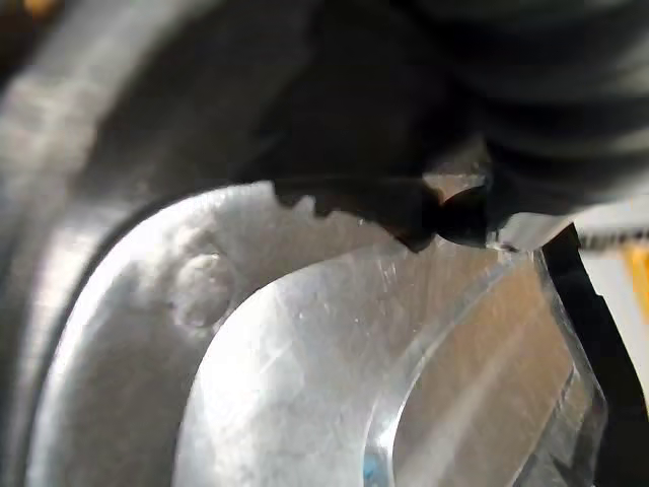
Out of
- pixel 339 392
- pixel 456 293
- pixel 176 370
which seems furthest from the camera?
pixel 456 293

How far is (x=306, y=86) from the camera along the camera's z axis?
6.8cm

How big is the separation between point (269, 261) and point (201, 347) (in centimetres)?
2.5

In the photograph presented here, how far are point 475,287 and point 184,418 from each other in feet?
0.344

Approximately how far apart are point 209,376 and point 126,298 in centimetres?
2.4

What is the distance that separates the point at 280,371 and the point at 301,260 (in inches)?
1.13

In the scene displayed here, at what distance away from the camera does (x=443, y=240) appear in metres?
0.105

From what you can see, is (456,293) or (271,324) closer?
(271,324)

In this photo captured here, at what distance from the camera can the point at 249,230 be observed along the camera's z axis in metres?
0.074

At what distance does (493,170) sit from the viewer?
6.9 cm

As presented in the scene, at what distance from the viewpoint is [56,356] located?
2.22 inches

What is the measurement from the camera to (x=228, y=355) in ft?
0.233

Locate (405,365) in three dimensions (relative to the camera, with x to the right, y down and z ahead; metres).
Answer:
(0.023, 0.036, 0.099)

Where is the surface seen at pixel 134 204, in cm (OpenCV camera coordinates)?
(-3.9, -1.0, 6.1)

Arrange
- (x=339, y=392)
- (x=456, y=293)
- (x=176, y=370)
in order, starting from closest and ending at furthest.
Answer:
(x=176, y=370)
(x=339, y=392)
(x=456, y=293)

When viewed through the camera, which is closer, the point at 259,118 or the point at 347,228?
the point at 259,118

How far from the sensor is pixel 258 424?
2.87 inches

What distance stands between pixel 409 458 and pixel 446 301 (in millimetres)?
51

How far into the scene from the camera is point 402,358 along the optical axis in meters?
0.098

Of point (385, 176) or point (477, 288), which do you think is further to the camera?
point (477, 288)

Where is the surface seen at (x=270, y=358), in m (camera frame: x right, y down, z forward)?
(-0.016, 0.026, 0.076)

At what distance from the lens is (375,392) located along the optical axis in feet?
0.302
